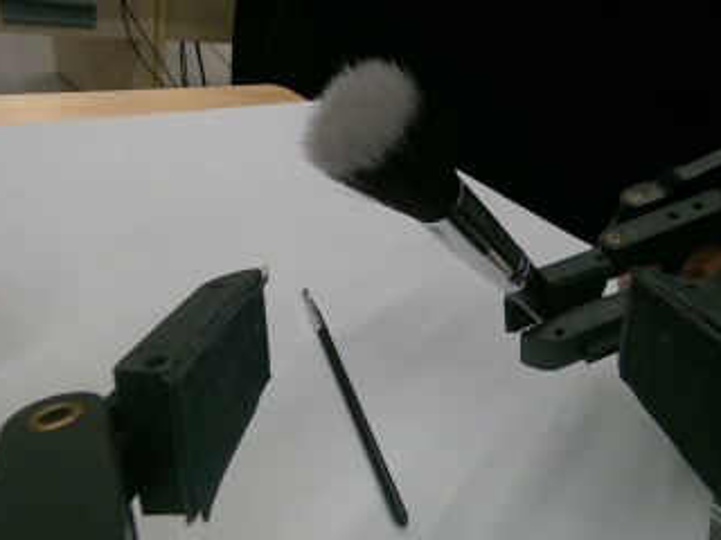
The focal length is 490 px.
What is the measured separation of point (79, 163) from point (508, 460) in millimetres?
338

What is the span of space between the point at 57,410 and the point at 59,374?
0.181m

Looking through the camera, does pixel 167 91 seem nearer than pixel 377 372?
No

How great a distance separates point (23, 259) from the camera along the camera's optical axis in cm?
26.8

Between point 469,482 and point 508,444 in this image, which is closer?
point 469,482

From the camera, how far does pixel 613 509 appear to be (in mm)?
234

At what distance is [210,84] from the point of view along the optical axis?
187.7cm

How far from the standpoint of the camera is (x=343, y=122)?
87mm

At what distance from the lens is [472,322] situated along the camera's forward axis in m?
0.326

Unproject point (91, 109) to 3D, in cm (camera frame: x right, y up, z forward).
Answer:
(-24.6, 14.8, 46.5)

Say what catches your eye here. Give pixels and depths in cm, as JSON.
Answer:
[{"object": "thin liner brush", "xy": [352, 406], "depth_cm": 24.3}]

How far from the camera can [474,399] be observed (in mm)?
272

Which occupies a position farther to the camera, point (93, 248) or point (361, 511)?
point (93, 248)

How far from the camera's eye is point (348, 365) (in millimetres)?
267

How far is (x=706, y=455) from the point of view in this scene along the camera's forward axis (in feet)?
0.229

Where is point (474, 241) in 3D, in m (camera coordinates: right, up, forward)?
(0.028, 0.007, 0.116)

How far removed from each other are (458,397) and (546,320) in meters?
0.124

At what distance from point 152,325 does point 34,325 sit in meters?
0.049
